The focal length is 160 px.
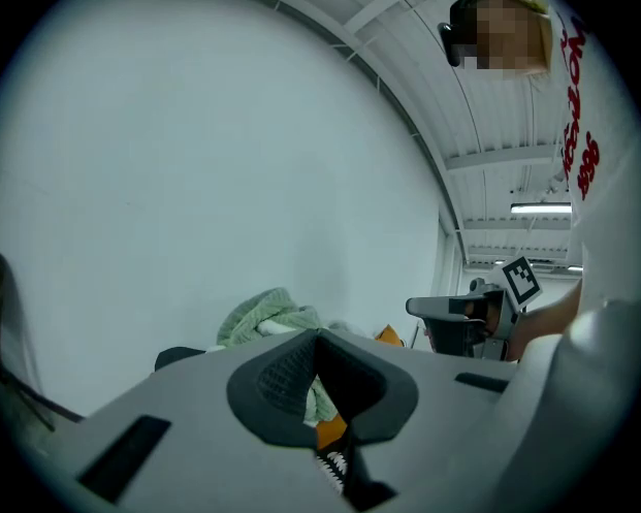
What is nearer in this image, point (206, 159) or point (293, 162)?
point (206, 159)

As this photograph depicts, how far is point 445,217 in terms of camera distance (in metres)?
2.356

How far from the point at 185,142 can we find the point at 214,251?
0.368 m

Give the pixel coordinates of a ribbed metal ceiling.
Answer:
(492, 116)

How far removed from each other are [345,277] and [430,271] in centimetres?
153.0

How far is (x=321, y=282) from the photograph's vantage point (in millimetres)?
667

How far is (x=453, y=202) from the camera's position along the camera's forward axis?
205.5cm

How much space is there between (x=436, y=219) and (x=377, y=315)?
1668 millimetres

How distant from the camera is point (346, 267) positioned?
0.752 metres

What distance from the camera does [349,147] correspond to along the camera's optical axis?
736 millimetres

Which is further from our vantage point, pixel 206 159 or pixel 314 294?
pixel 314 294

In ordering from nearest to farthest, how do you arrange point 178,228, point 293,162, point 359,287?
point 178,228, point 293,162, point 359,287

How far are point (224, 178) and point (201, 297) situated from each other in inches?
15.19

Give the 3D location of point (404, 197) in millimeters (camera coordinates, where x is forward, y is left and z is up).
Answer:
(1135, -684, 476)

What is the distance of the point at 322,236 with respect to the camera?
658mm

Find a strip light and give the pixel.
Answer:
(540,210)

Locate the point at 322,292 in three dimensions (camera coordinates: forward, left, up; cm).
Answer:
(67.2, -0.9, -15.9)

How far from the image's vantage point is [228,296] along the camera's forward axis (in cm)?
44.8

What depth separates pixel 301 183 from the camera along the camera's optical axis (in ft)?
1.910
